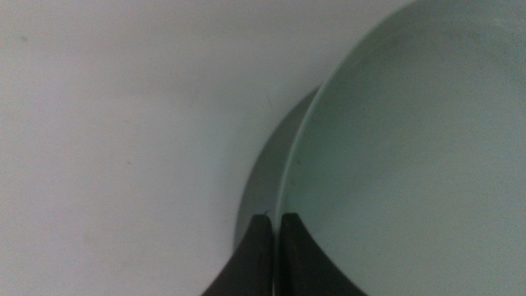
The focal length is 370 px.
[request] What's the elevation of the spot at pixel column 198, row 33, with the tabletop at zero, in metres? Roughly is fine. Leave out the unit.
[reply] 0.00
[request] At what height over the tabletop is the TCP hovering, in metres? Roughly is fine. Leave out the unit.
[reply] 0.07
